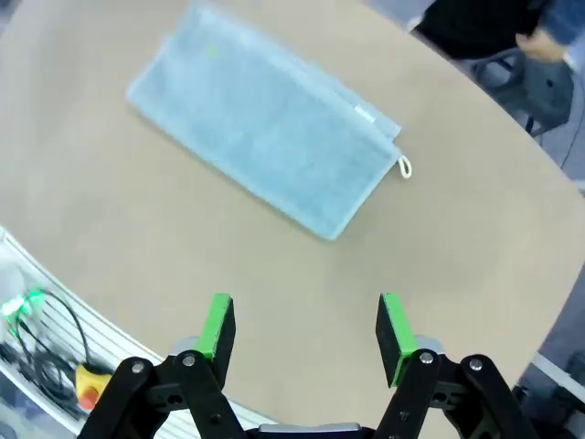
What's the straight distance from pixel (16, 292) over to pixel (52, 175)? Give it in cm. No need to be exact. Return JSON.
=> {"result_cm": 35}
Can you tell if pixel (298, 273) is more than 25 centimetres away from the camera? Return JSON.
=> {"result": true}
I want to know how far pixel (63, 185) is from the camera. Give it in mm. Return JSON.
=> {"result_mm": 420}
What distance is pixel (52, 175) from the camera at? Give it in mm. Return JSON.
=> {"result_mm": 417}
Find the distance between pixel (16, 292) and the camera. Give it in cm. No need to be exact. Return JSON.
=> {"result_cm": 54}
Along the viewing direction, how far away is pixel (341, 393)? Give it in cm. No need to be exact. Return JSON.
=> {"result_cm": 46}
